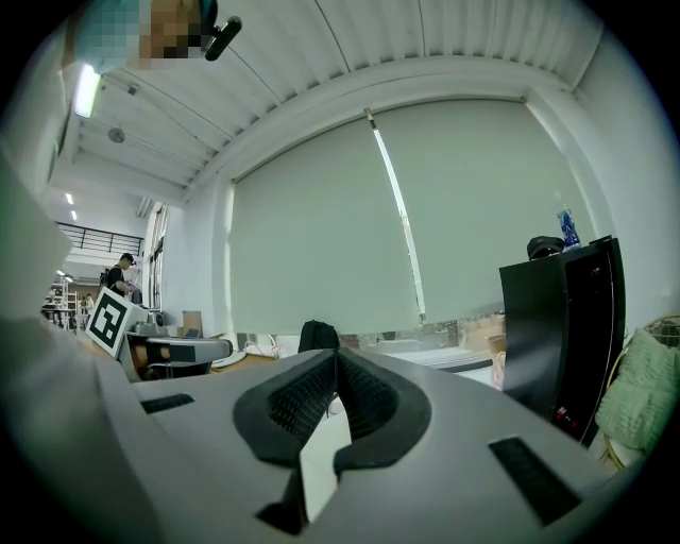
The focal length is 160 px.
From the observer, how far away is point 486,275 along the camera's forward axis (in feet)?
2.546

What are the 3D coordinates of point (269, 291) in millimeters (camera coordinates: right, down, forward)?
(-604, 207, 1311)

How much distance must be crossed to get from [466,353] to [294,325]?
1340 millimetres

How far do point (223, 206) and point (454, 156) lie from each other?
7.526 feet

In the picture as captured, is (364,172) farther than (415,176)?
Yes

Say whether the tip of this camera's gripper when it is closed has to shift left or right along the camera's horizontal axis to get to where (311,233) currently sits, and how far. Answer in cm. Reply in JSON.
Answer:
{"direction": "left", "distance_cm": 20.8}

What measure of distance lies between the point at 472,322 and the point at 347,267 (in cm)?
107.4

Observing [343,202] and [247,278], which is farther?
[247,278]

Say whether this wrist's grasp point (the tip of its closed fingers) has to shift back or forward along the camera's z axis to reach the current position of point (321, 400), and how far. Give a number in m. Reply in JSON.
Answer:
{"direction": "back", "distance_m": 0.026}

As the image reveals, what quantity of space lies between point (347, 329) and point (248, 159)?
206.0cm

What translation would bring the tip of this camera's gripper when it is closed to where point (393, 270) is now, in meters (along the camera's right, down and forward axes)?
(0.354, -0.035, 0.896)

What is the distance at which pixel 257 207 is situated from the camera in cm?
148.1

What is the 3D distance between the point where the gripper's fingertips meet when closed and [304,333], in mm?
1076

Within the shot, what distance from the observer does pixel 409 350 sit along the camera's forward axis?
1.132 metres

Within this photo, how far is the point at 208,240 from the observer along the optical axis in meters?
1.436

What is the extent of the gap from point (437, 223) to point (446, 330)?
31.57 inches

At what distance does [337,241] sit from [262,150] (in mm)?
1404

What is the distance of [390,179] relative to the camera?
1049mm

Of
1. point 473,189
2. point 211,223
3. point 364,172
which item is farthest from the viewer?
point 211,223

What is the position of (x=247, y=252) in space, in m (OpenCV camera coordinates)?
(-0.916, -0.151, 1.463)

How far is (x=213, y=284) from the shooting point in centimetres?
135.3

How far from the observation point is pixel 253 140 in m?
1.344

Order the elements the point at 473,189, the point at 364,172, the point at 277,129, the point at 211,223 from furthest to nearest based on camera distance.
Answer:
1. the point at 211,223
2. the point at 277,129
3. the point at 364,172
4. the point at 473,189

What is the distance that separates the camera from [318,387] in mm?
81

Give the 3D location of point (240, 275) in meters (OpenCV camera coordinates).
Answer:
(-0.988, 0.082, 1.460)

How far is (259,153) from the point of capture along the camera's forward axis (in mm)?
1464

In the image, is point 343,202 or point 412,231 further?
point 343,202
